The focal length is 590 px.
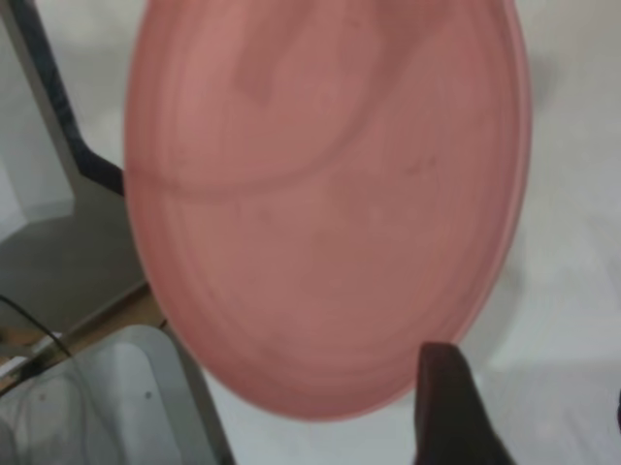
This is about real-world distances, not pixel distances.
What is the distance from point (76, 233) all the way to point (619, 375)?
0.957 m

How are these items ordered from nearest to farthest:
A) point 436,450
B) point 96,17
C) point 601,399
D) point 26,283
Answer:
point 436,450 < point 601,399 < point 96,17 < point 26,283

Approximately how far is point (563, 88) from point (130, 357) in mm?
600

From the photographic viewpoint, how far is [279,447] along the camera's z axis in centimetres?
36.2

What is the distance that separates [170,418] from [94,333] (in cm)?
66.1

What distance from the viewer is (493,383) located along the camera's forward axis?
335mm

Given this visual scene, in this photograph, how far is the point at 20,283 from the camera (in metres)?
1.054

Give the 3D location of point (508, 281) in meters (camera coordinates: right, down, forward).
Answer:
(0.119, 0.026, 0.348)

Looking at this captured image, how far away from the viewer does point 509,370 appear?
0.335 m

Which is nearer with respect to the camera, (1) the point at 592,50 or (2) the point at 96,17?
(1) the point at 592,50

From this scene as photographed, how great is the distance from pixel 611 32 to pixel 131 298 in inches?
49.23

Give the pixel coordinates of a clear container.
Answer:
[98,397]

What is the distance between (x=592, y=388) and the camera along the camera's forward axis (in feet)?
1.048

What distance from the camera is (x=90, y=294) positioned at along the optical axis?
127.3 cm

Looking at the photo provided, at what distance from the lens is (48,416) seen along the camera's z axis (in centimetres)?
77.5

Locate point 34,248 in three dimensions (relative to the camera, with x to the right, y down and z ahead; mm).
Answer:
(-460, 19, 1012)

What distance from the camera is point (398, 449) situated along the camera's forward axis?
341 millimetres
